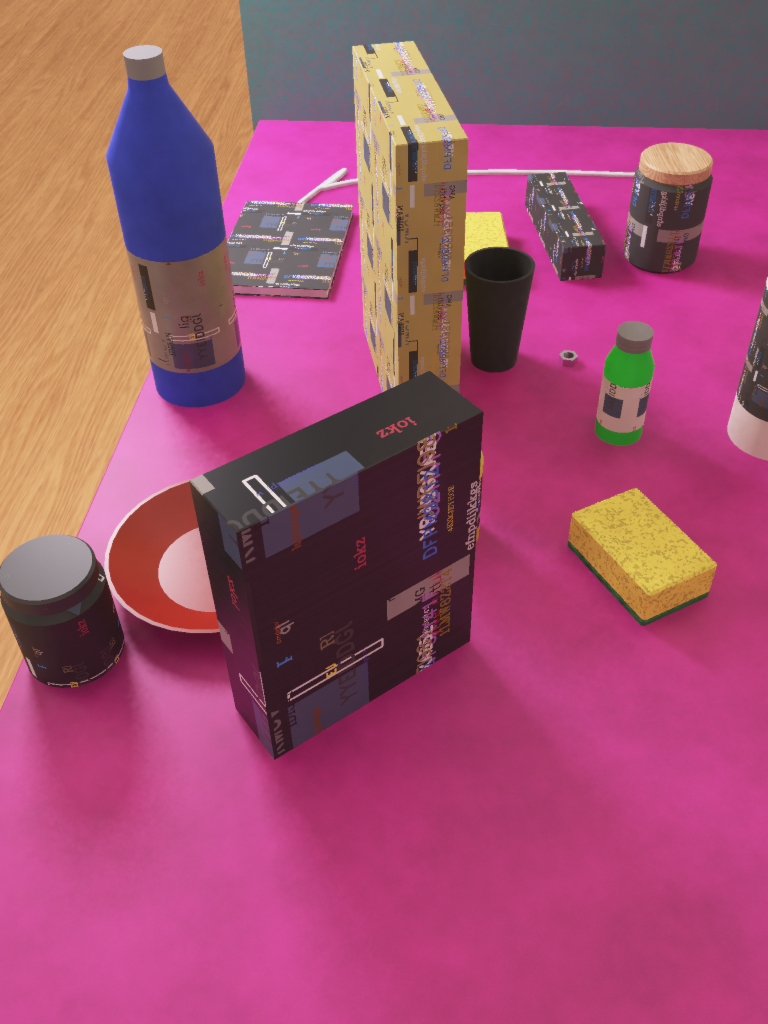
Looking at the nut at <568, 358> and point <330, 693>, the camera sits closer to point <330, 693>.
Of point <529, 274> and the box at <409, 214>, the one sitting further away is point <529, 274>.
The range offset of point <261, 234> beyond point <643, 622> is 16.7 inches.
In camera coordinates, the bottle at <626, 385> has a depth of 34.4 inches.
